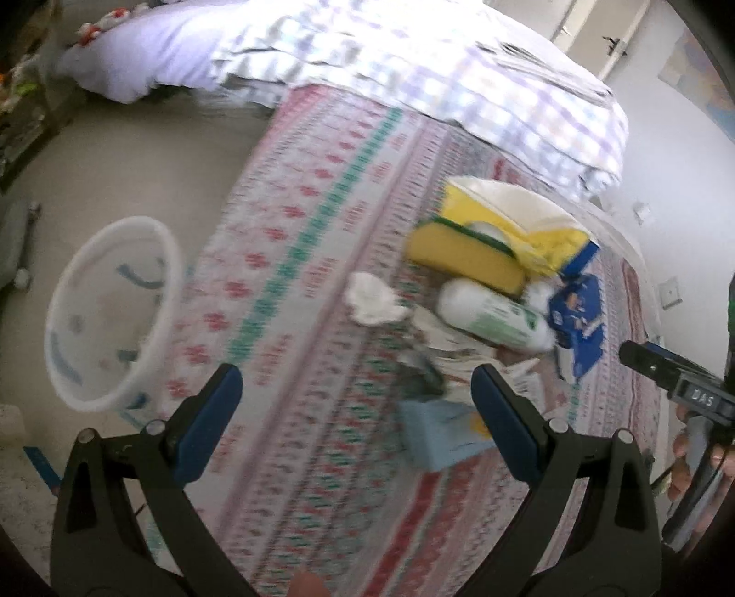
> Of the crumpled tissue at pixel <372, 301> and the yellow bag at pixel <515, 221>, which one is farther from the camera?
The yellow bag is further.
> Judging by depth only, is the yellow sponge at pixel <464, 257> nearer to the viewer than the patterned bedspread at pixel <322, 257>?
Yes
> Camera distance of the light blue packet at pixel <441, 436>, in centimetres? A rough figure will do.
I'd estimate 15 centimetres.
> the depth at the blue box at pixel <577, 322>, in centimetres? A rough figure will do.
About 19 centimetres.
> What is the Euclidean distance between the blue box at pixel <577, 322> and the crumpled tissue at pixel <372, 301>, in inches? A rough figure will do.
About 7 inches.
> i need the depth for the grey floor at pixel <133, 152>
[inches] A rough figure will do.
That's 24 inches.
